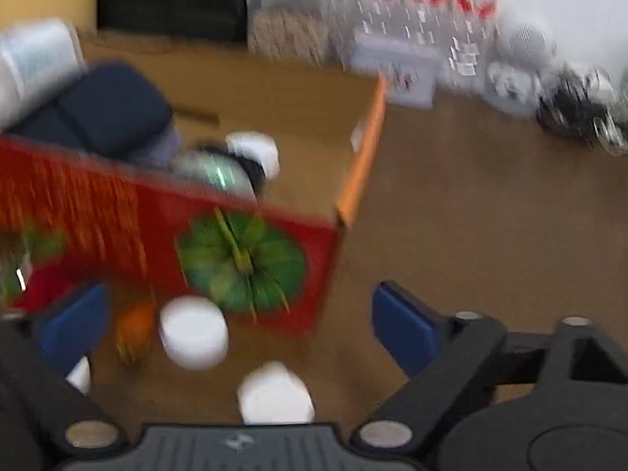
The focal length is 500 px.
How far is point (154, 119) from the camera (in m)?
0.328
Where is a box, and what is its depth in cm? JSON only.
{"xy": [132, 202], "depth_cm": 21.6}
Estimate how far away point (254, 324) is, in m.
0.230
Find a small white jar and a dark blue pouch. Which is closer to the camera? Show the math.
Small white jar: at (193, 333), depth ≈ 21.2 cm
Dark blue pouch: at (99, 114), depth ≈ 30.9 cm
Compare the depths: 21.2 < 30.9
Closer to the camera: small white jar
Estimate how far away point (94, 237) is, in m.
0.237
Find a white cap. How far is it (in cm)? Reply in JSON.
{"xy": [274, 400], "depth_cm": 17.9}
